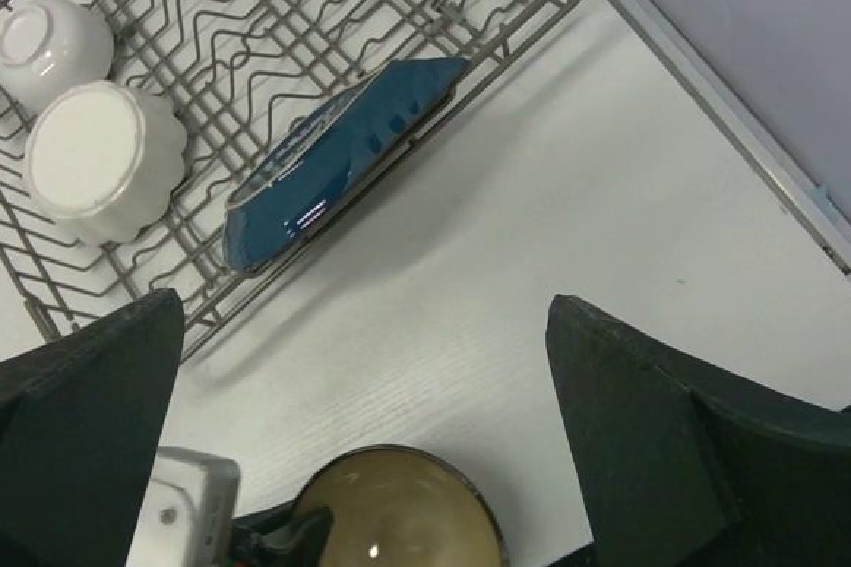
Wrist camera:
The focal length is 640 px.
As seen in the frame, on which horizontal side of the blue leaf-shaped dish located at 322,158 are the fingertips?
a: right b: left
a: right
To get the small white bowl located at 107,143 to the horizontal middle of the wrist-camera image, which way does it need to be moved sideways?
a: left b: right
b: right
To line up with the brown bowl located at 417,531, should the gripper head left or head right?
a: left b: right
b: right
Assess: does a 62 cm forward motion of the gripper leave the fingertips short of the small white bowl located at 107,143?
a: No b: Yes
a: No
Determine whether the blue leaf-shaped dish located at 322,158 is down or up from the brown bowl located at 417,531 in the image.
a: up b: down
a: up
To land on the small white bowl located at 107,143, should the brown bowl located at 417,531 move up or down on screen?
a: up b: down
a: up
